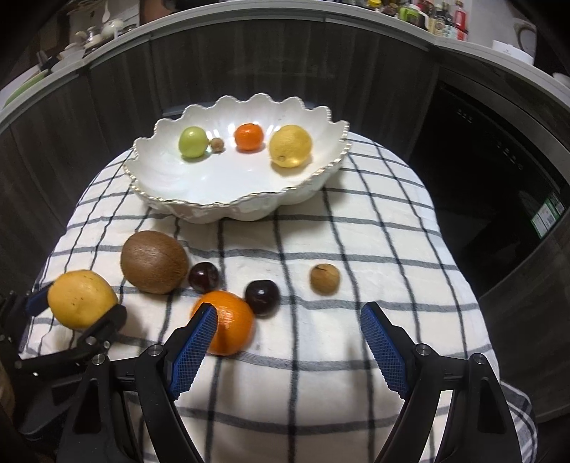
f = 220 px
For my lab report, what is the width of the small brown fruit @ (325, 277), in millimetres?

I'd say 24 mm.

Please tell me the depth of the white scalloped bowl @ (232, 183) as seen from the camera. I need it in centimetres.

About 26.2 cm from the camera.

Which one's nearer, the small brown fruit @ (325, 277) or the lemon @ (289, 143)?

Going with the small brown fruit.

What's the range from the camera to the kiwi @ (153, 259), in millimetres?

It's 150 mm away.

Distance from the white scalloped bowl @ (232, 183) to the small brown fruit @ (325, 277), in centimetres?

16.8 cm or so.

